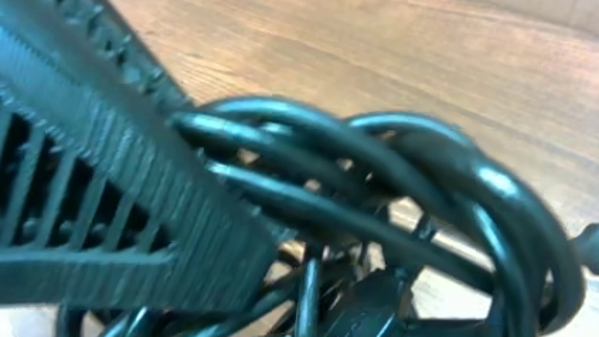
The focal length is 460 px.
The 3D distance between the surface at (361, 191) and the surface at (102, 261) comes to 4.5 centimetres.
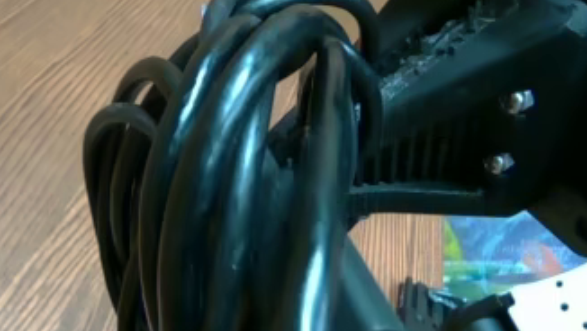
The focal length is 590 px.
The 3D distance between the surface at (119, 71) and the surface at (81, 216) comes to 24.6 centimetres.
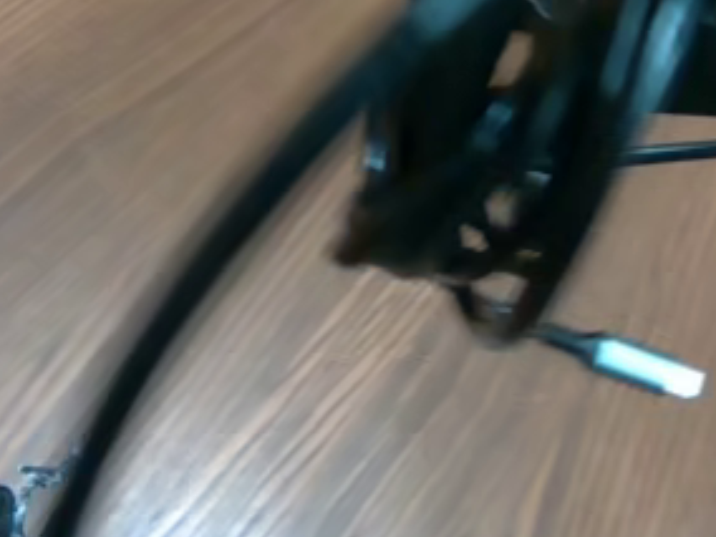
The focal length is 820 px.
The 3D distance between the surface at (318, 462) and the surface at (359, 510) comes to 3.6 centimetres.
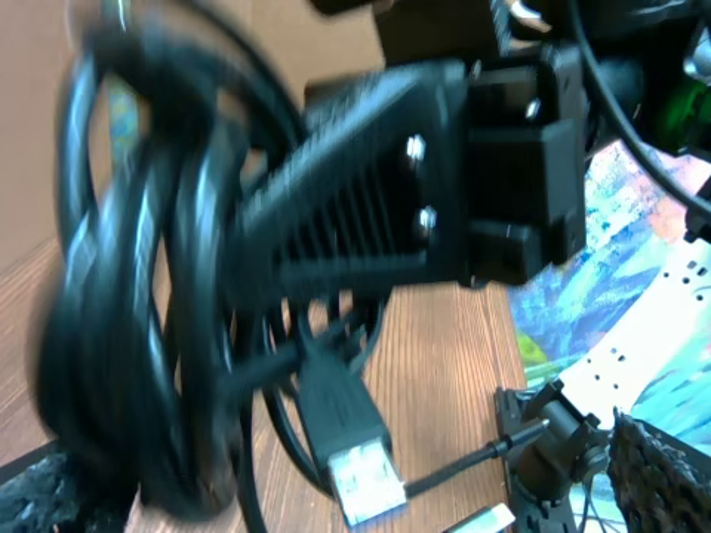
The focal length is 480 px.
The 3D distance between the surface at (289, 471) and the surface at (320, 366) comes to 48.4 centimetres.
